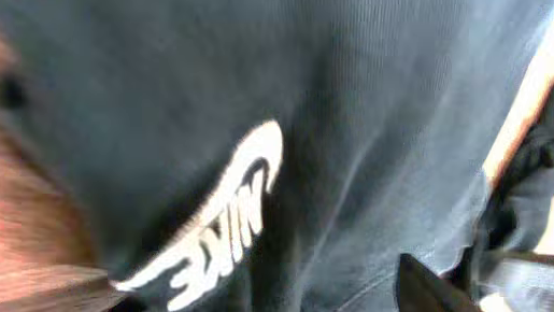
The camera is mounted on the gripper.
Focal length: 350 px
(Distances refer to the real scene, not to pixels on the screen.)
What's the length of the vector from pixel (x=508, y=273) to pixel (x=127, y=238)? A rough figure will do. Write numbers in words. fourteen centimetres
Pixel (x=76, y=99) is how far from pixel (x=230, y=18)? A rough figure will do. Write numbers in words. three centimetres
In terms of distance from the camera, by what margin does pixel (x=528, y=223) exceed pixel (x=230, y=18)? A rough figure will do. Write numbers in words. thirty centimetres
Give me the depth of pixel (x=76, y=99). A rough figure will do. Write numbers in words. six centimetres
How far into the scene is pixel (x=199, y=40), counting from the camera? A rough figure will do. Write numbers in words. seven centimetres
Which is at a greater distance from the camera, pixel (x=508, y=273) or pixel (x=18, y=213)? pixel (x=508, y=273)
Depth reading at pixel (x=127, y=238)? A rough figure will do. Write numbers in words. seven centimetres
